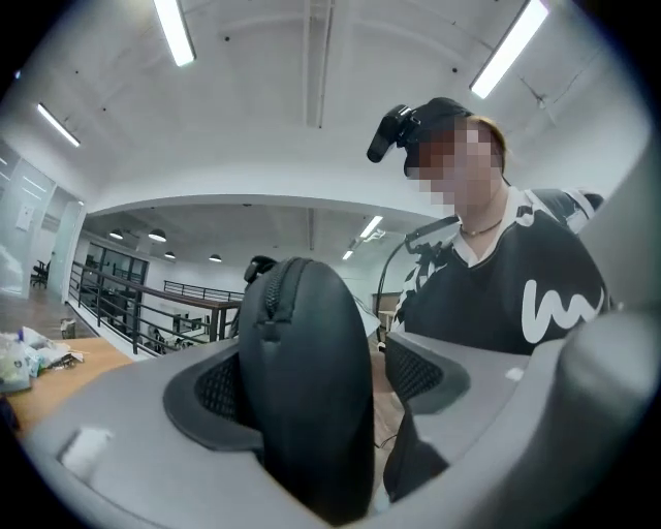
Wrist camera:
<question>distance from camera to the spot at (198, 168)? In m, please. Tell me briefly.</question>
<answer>Estimated at 1.55 meters.</answer>
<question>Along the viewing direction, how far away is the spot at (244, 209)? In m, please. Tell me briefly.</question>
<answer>About 3.98 meters from the camera.</answer>
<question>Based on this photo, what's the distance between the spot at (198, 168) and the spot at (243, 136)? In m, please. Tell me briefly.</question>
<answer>Estimated: 0.76 meters.</answer>
